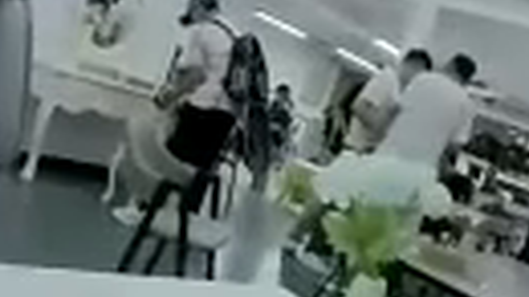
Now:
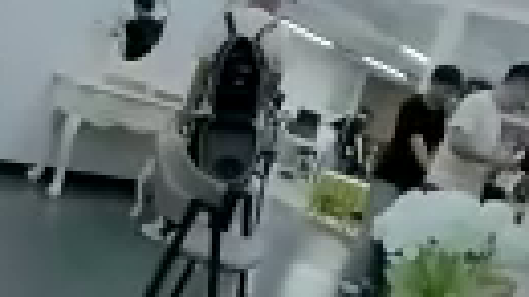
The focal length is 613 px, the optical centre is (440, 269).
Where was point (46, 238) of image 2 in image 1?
[21, 219]
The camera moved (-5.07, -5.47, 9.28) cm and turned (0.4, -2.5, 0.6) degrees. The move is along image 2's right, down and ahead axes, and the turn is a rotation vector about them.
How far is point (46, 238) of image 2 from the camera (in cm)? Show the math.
In image 1: (21, 219)
Lens distortion: too large to triangulate
Depth ≈ 297.4 cm
